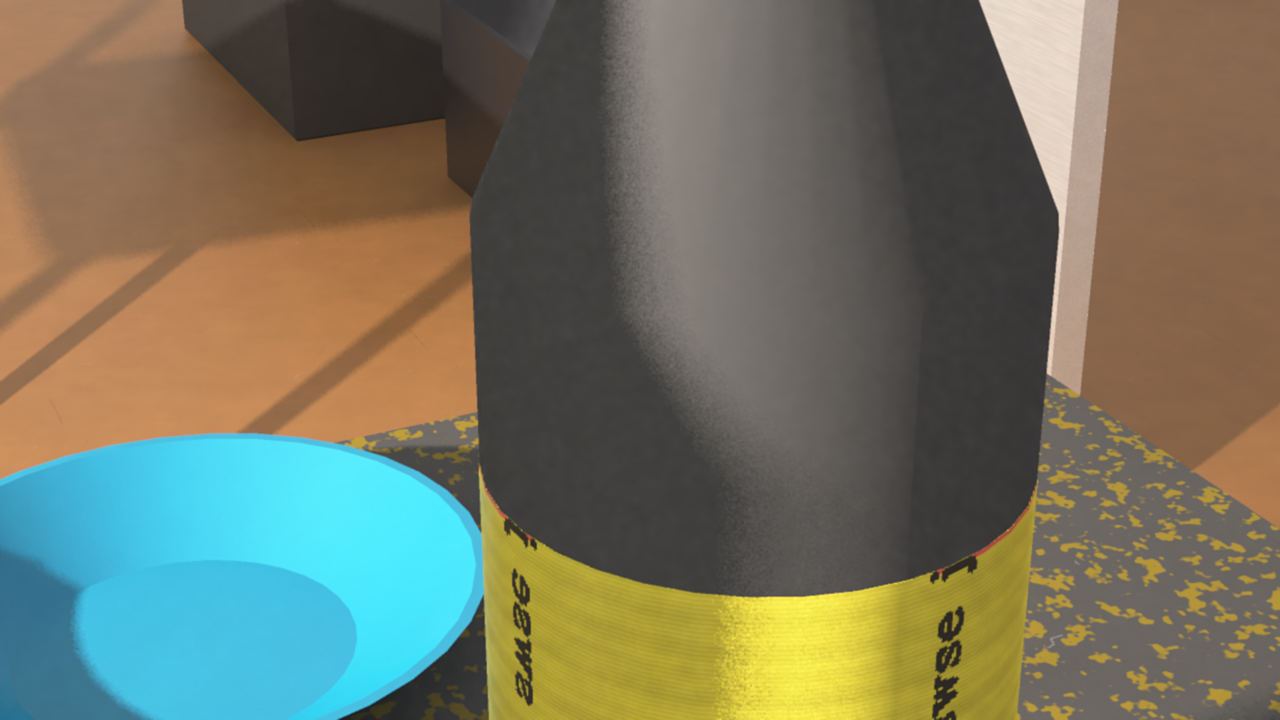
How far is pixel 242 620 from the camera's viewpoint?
0.521 meters

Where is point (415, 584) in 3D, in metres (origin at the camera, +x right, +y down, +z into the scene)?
(-0.055, 0.055, 0.519)

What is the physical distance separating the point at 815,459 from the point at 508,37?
6.948ft

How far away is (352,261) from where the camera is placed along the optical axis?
7.723ft

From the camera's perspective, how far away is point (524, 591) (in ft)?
0.903

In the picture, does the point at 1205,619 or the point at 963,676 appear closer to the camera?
the point at 963,676

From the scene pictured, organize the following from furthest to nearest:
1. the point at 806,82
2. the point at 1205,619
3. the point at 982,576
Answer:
the point at 1205,619
the point at 982,576
the point at 806,82

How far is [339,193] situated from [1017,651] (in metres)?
2.303

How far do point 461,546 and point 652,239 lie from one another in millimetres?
284

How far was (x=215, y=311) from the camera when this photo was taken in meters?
2.234

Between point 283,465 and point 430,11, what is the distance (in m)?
2.210

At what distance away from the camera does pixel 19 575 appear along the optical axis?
0.529 metres

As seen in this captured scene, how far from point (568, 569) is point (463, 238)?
216.2 centimetres

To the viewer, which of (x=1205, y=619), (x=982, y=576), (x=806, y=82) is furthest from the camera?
(x=1205, y=619)

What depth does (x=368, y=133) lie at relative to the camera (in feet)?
8.967

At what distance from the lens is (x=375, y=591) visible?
526mm

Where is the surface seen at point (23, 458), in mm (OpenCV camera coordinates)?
(-564, 90, 1941)

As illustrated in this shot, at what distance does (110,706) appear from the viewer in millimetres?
489

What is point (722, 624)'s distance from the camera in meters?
0.259

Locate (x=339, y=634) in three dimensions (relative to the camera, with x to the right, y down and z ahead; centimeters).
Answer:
(-7.3, 6.7, 51.5)

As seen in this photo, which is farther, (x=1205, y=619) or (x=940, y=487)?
(x=1205, y=619)

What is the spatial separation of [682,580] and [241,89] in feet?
8.932

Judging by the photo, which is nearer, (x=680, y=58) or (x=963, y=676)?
(x=680, y=58)
